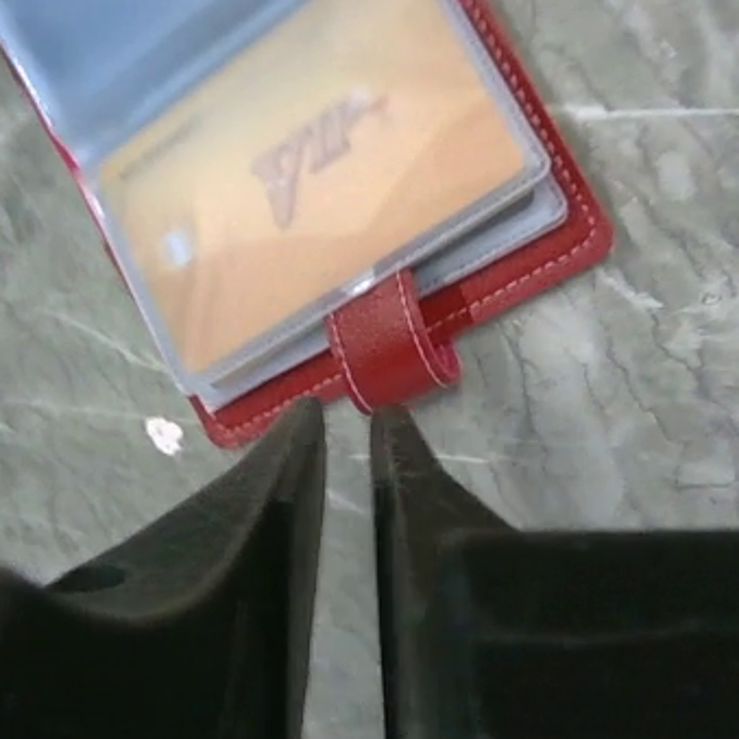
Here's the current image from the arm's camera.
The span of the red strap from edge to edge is 0.020 m.
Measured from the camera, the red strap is 0.172 m away.
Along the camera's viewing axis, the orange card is 0.176 m out.
